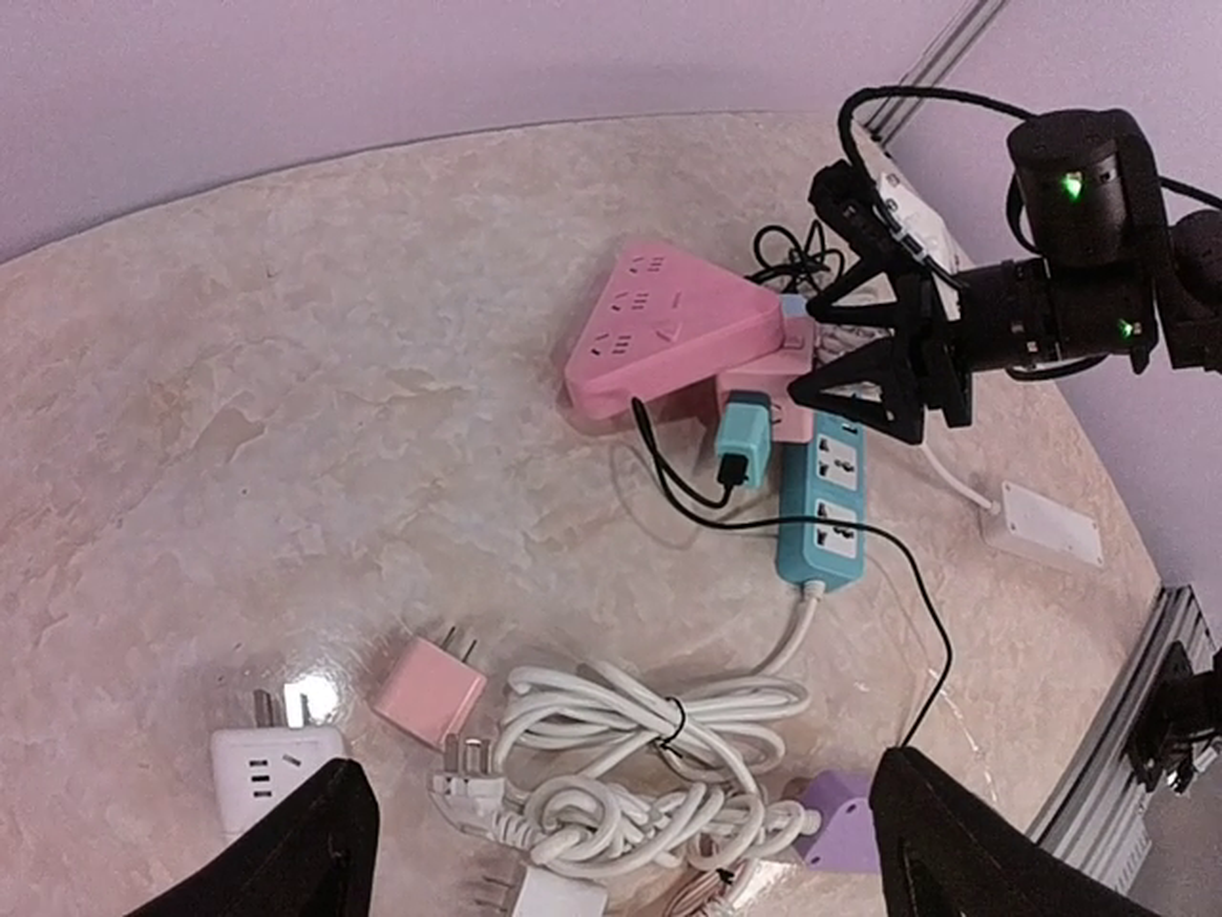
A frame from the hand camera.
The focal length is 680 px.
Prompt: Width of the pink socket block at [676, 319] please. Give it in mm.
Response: 113 millimetres

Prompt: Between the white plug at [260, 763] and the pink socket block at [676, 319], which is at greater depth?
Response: the pink socket block

